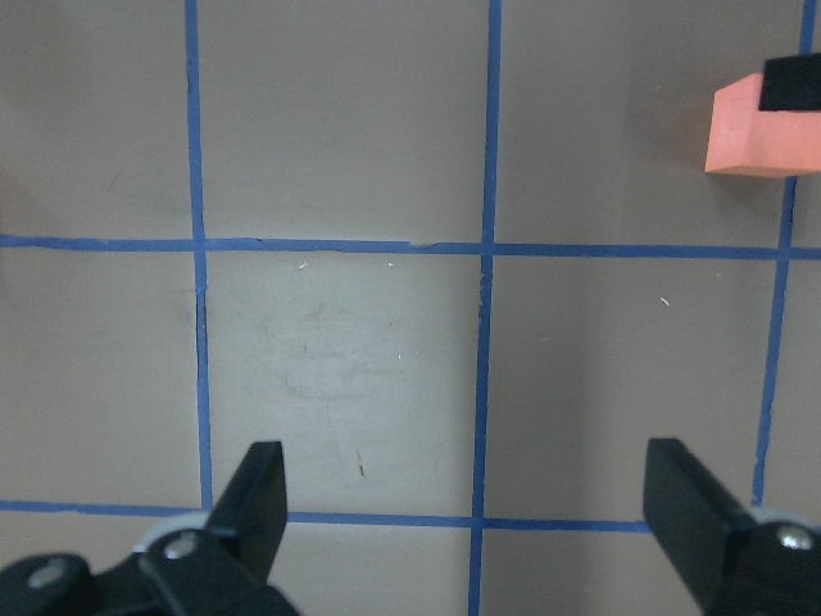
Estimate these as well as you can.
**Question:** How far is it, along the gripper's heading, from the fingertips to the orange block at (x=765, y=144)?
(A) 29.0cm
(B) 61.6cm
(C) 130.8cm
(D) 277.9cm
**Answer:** A

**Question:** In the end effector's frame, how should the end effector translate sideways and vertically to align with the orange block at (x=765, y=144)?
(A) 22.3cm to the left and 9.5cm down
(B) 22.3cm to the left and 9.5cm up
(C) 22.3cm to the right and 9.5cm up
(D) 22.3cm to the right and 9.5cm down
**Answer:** C

